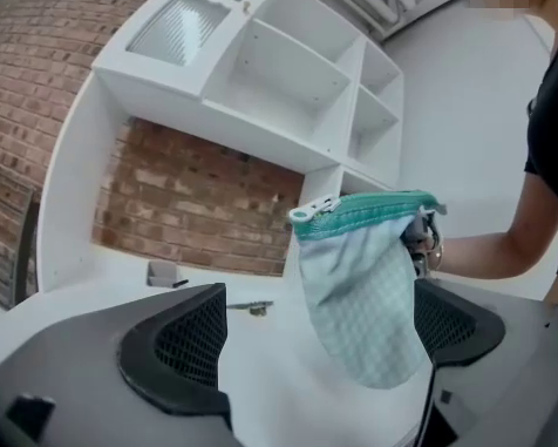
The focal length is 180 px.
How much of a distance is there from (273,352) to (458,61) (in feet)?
4.89

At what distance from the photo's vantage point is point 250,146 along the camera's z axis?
1.771ft

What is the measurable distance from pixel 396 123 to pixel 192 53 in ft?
2.54

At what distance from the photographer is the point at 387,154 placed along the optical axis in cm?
62.1

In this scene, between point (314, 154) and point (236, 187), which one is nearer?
point (314, 154)

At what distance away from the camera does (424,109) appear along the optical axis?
62.3 centimetres

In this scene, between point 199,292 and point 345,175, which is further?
point 345,175

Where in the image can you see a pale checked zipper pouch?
(360, 291)

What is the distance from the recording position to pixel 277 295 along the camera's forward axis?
0.69 metres

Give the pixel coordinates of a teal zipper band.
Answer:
(367, 207)

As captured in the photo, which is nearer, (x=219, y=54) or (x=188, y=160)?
(x=219, y=54)

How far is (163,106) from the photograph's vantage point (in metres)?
0.38

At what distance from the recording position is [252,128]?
41.2 centimetres

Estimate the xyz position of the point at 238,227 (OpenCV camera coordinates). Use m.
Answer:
(-0.160, 0.015, 0.719)

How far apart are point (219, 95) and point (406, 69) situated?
1.21 metres

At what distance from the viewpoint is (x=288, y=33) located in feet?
1.81

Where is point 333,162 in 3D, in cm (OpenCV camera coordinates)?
(16.0, -18.3, 49.3)

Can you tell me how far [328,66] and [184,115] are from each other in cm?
47.5

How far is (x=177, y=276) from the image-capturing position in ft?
1.79
